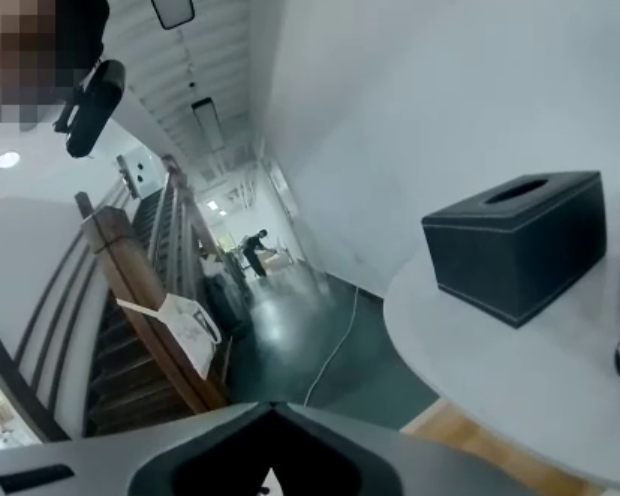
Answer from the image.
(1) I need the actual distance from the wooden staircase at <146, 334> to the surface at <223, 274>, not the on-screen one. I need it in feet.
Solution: about 5.2 feet
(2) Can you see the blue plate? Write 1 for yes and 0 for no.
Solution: 0
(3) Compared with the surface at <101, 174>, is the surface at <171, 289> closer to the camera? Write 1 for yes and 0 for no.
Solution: 1
